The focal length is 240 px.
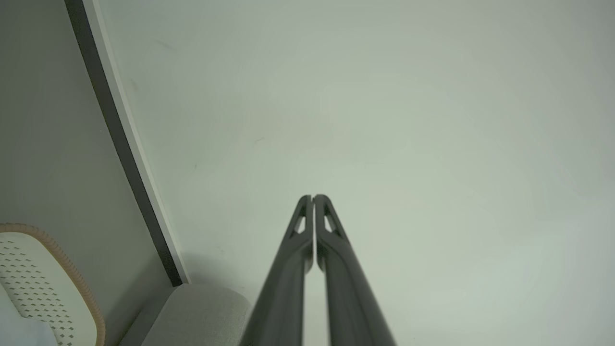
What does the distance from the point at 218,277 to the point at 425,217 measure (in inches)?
27.86

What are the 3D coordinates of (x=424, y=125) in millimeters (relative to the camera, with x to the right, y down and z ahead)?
(275, -136, 552)

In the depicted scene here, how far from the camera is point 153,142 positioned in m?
0.58

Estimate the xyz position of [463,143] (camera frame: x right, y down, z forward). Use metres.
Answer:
(0.381, -0.097, 0.568)

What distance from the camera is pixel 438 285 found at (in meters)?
0.81

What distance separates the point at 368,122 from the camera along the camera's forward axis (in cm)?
55.1

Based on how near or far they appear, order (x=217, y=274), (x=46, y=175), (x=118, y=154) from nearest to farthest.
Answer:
(x=46, y=175), (x=118, y=154), (x=217, y=274)

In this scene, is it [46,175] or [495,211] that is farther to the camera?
[495,211]

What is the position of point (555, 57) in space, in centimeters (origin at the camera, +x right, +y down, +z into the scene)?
(52.5, -26.7, 46.5)

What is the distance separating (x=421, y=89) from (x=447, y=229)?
0.42m

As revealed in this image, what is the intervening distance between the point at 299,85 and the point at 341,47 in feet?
0.37

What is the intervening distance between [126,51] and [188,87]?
144 mm

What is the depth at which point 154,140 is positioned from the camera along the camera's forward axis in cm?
57.9

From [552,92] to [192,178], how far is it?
0.89m

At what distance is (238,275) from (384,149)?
24.87 inches

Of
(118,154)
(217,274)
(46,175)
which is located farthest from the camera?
(217,274)

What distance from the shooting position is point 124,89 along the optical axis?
0.52 meters

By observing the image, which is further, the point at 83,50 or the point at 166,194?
the point at 166,194

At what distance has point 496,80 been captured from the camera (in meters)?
0.50

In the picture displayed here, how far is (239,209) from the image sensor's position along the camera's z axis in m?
0.67

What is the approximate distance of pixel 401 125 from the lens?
21.78 inches

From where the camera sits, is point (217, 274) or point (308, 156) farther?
point (217, 274)

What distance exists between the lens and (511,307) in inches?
33.49
